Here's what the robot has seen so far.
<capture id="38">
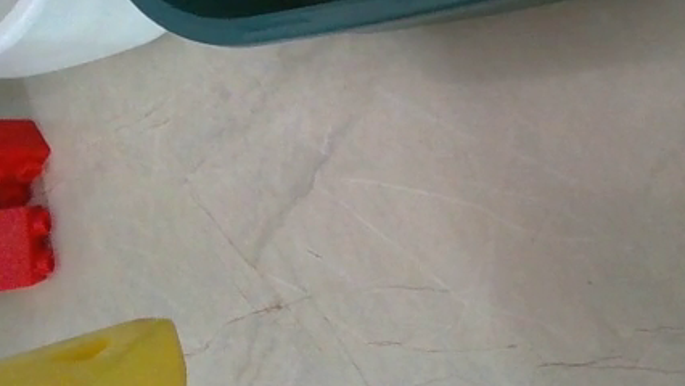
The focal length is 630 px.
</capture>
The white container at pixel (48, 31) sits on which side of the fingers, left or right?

left

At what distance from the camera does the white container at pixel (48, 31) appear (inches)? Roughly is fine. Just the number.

7

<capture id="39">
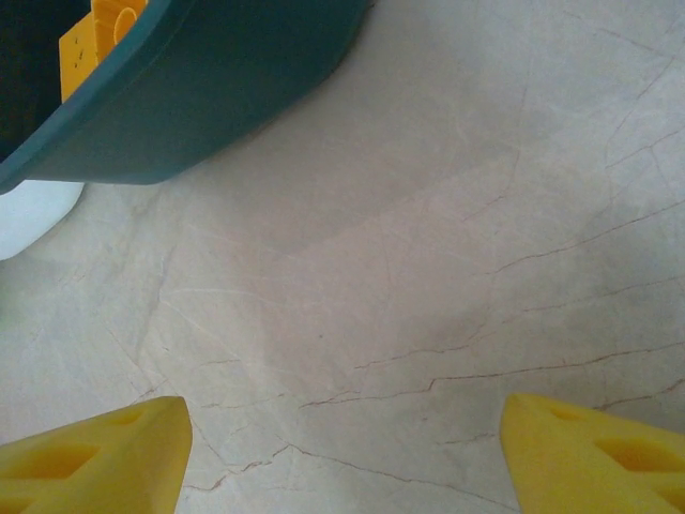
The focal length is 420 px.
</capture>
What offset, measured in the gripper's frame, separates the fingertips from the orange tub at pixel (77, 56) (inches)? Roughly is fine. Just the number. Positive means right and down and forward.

-4, -3, 4

